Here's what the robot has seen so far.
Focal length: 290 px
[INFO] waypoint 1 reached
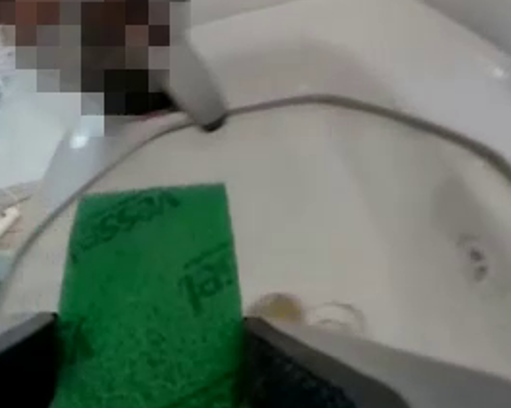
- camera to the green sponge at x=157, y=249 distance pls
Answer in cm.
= 9.5
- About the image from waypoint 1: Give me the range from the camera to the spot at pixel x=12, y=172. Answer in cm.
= 133.5
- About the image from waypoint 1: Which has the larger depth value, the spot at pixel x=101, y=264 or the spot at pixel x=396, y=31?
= spot at pixel x=396, y=31
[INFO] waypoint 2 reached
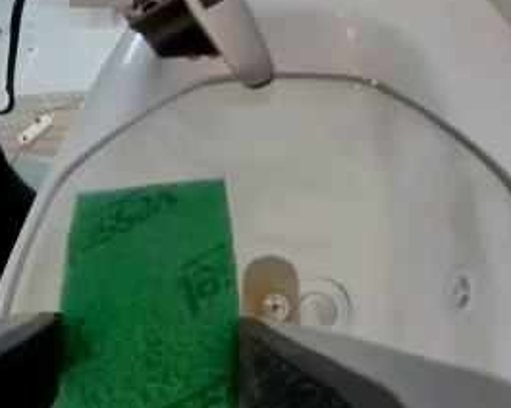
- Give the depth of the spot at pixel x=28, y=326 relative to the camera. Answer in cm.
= 6.5
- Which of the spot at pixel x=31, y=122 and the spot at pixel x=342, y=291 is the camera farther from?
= spot at pixel x=31, y=122
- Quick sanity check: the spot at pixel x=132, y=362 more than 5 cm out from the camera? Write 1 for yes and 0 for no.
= 1
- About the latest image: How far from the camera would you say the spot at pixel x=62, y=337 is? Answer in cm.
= 7.8
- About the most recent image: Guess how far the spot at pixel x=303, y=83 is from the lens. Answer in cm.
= 25.2
